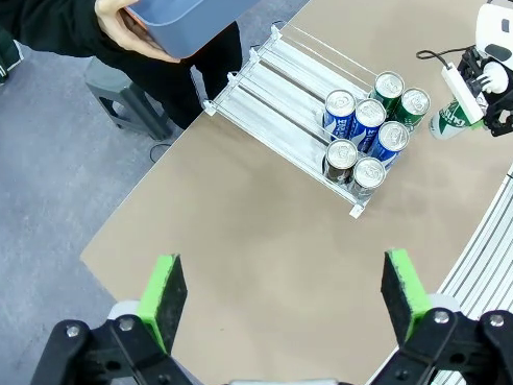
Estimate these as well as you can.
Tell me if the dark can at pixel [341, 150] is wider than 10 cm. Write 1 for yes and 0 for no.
0

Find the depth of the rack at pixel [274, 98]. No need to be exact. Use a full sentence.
In camera coordinates, the rack at pixel [274, 98] has a depth of 77 cm.

